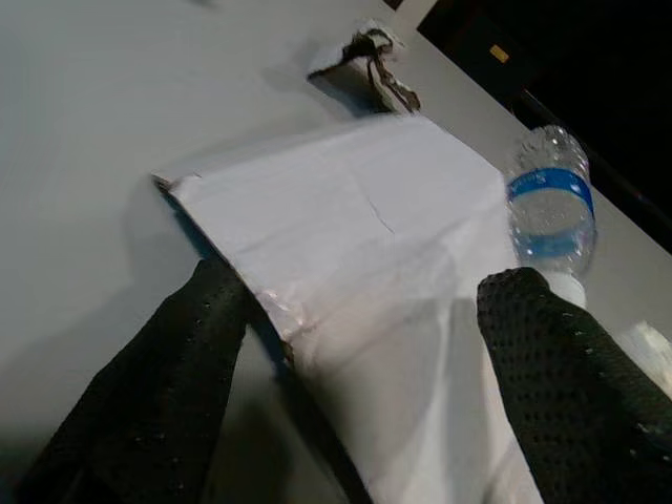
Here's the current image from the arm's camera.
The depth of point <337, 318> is 101 mm.
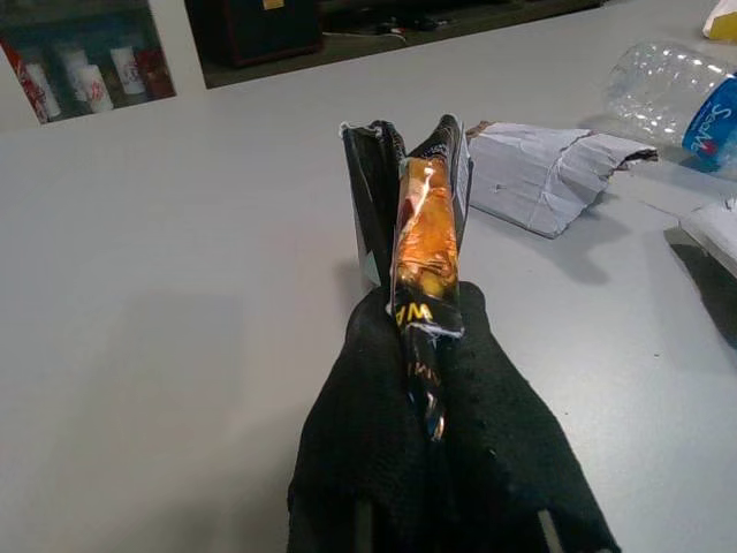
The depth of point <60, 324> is 206 mm.
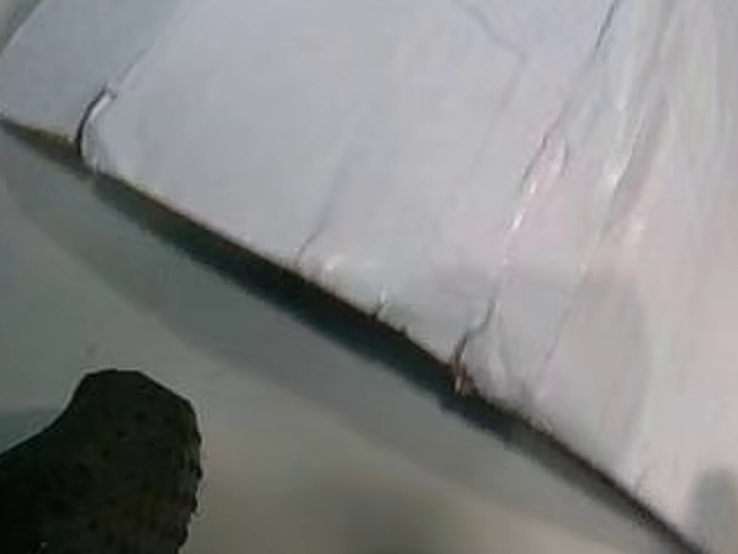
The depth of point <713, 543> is 134 mm.
